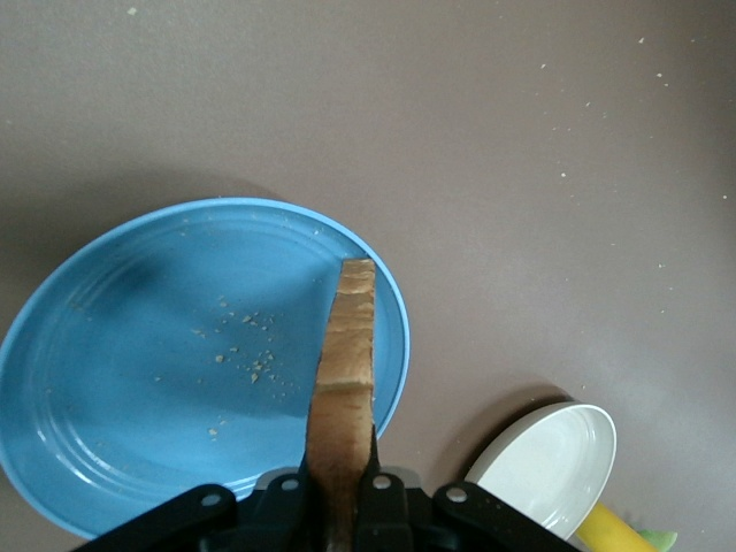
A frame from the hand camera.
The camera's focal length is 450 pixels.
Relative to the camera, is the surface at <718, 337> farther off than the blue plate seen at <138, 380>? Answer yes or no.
yes
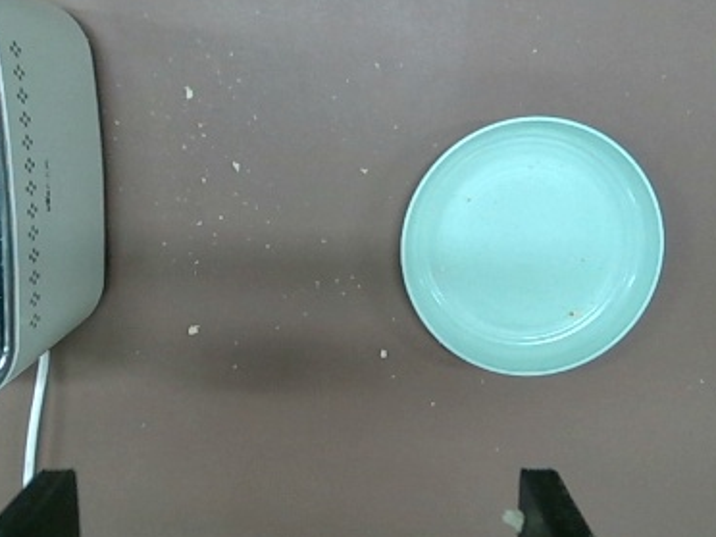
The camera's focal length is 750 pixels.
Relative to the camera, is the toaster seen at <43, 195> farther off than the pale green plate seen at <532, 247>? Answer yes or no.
no
